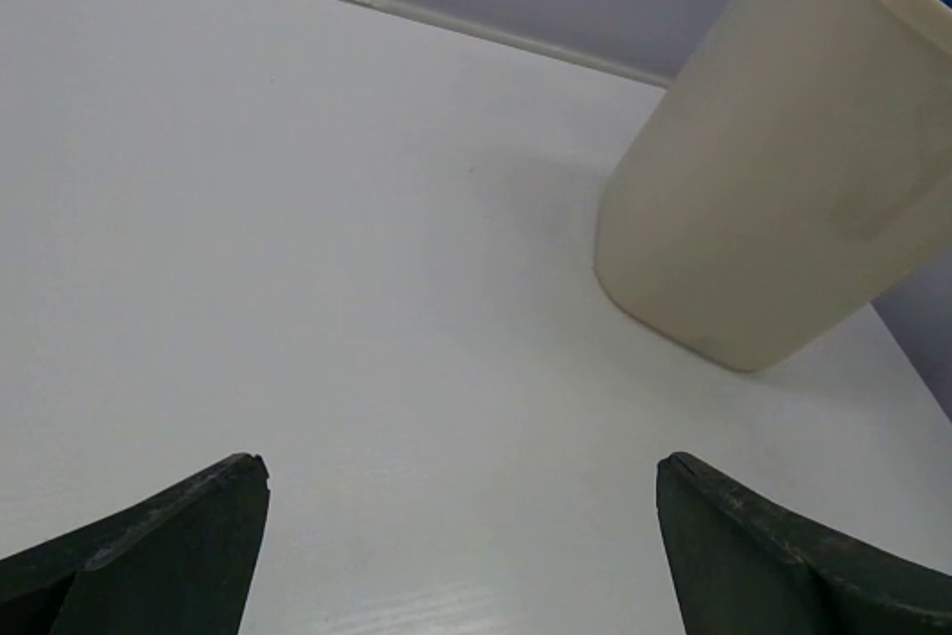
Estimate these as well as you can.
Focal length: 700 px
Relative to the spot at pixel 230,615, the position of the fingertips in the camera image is higher.
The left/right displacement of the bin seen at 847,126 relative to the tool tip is 208 millimeters to the right.
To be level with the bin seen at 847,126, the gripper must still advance 281 millimeters.
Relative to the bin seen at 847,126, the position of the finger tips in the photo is lower.
